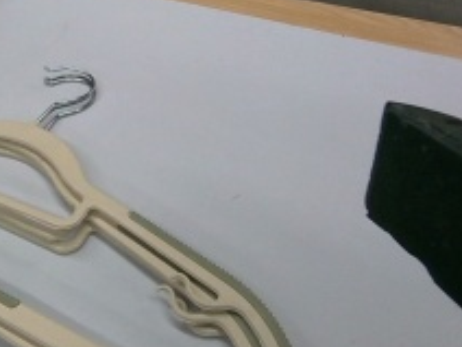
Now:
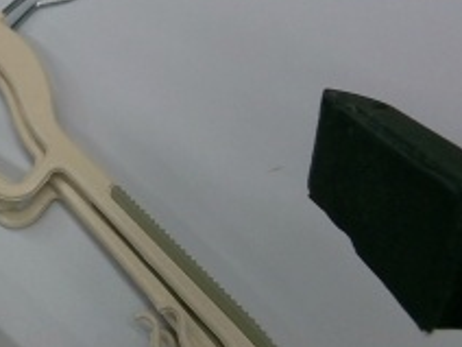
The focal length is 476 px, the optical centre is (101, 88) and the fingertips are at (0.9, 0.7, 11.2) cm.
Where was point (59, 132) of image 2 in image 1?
[89, 185]
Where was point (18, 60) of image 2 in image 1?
[53, 147]
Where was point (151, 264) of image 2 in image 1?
[162, 257]
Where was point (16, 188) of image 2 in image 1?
[64, 221]
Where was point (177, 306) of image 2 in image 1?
[183, 278]
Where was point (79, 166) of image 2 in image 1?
[106, 203]
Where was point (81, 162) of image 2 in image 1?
[107, 201]
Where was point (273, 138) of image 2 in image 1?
[233, 178]
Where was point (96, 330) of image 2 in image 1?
[132, 304]
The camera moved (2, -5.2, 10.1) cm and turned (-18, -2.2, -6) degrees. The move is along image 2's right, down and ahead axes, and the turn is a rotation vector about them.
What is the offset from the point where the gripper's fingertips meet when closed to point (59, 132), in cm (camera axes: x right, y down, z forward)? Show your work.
In image 1: (89, 185)
Lens distortion: small
Corrected for the turn = (89, 185) rotated by (18, 2.2, 6) degrees = (105, 33)
Parallax in y = 33 - 132 = -99 px
Pixels from centre = 33 - 88 = -55 px
Depth = (focal length * move down - pixels from centre * move ahead) / parallax = (476 * (-5.2) - (-55) * 10.1) / (-99) = (-2475.2 - (-555.5)) / (-99) = -1919.7 / (-99) = 19.4 cm
Right of the camera = (x - centre x) * depth / focal length = (59 - 101) * 19.4 / 476 = -1.7 cm
Down from the camera = (y - centre y) * depth / focal length = (132 - 88) * 19.4 / 476 = 1.8 cm
Offset = (right, down, depth) - fingertips = (-1.7, 1.8, 19.4) - (0.9, 0.7, 11.2) = (-2.6, 1.1, 8.2) cm
Between the fingers? no
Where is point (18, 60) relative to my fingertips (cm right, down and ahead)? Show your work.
In image 1: (53, 147)
Lens distortion: small
Corrected for the turn = (53, 147) rotated by (18, 2.2, 6) degrees = (73, -8)
Parallax in y = -8 - 60 = -68 px
Pixels from centre = -8 - 88 = -96 px
Depth = (focal length * move down - pixels from centre * move ahead) / parallax = (476 * (-5.2) - (-96) * 10.1) / (-68) = (-2475.2 - (-969.6)) / (-68) = -1505.6 / (-68) = 22.1 cm
Right of the camera = (x - centre x) * depth / focal length = (18 - 101) * 22.1 / 476 = -3.9 cm
Down from the camera = (y - centre y) * depth / focal length = (60 - 88) * 22.1 / 476 = -1.3 cm
Offset = (right, down, depth) - fingertips = (-3.9, -1.3, 22.1) - (0.9, 0.7, 11.2) = (-4.8, -2.0, 10.9) cm
Between the fingers? no
